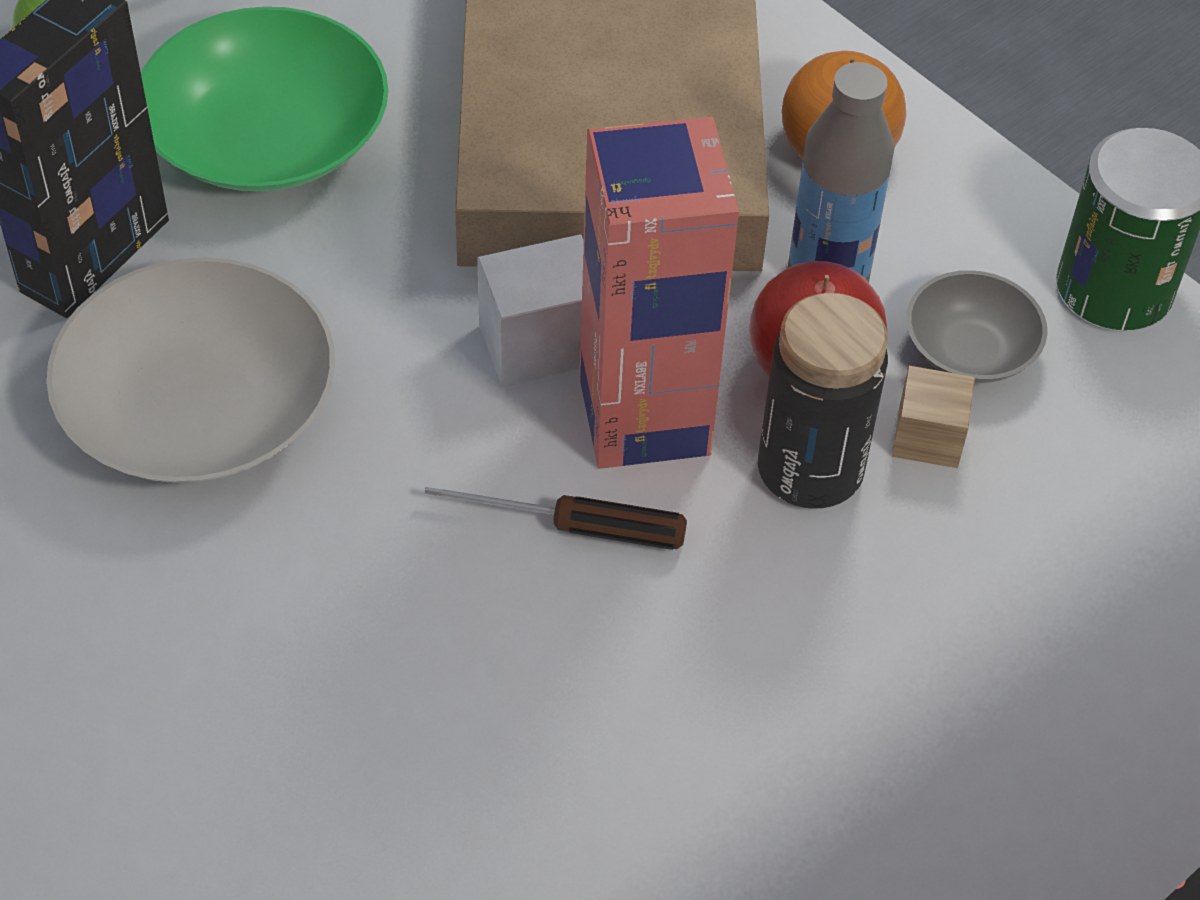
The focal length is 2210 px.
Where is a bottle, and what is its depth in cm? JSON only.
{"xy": [845, 174], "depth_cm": 128.5}
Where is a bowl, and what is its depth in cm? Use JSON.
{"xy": [976, 325], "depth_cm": 136.6}
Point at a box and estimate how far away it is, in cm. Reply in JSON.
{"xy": [74, 151], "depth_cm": 127.9}
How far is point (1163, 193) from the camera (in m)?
1.292
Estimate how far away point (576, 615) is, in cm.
123.8
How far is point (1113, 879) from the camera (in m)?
1.151
